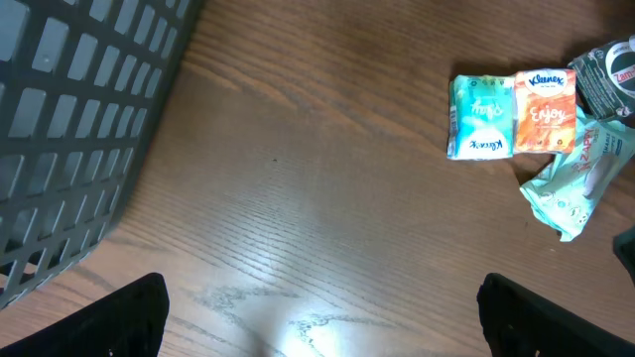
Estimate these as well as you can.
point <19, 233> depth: 7.4 inches
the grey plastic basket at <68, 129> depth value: 7.5 inches
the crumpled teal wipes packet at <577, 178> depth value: 11.0 inches
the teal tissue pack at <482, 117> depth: 11.1 inches
